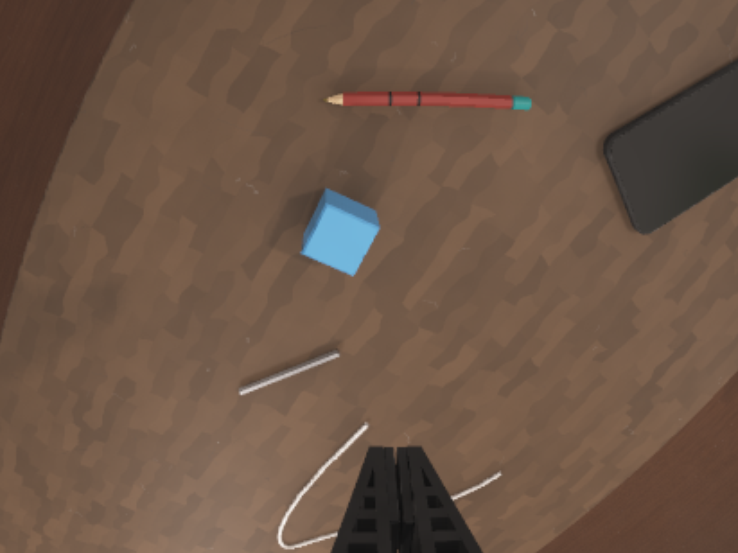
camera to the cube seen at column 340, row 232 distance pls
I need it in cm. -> 27 cm from the camera.
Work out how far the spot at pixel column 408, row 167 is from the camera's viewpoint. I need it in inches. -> The spot at pixel column 408, row 167 sits about 11 in away.
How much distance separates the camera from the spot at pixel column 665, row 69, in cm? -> Around 27 cm.
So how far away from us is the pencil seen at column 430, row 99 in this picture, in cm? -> Roughly 27 cm.
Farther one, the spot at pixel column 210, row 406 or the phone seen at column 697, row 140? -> The spot at pixel column 210, row 406 sits farther back.
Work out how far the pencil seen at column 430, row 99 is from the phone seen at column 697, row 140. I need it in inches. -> I get 7 in.
